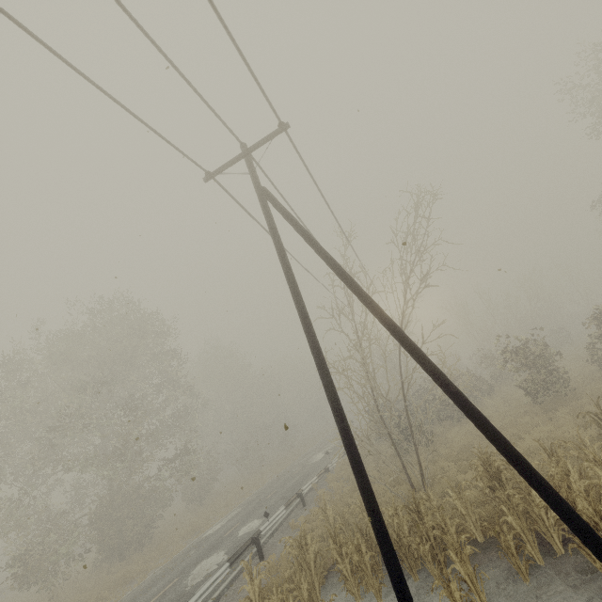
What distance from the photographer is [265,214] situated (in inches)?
319

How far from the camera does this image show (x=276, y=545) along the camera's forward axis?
13.4 meters

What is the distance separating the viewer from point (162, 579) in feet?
46.6

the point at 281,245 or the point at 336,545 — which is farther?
the point at 336,545

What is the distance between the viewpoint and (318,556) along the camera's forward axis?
10.1 metres

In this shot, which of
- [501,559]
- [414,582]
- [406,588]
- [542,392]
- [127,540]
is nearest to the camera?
[406,588]

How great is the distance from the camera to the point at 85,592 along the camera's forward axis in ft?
57.0

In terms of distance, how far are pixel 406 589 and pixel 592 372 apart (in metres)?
20.6

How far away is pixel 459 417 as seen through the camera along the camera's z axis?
20.2 metres

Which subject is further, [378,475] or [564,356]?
[564,356]

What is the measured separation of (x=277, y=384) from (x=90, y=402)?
34.6 m

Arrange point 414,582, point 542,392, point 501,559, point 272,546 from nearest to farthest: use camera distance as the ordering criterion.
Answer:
point 501,559
point 414,582
point 272,546
point 542,392

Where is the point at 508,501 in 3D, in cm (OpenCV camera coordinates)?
(547, 530, 794)

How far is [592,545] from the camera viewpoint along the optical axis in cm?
467

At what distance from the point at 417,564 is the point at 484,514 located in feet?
7.72

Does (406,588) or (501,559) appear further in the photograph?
(501,559)

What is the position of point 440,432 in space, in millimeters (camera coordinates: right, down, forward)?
(9223, 8664, 19875)

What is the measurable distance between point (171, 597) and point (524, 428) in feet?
54.2

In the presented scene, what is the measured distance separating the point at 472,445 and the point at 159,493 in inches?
914
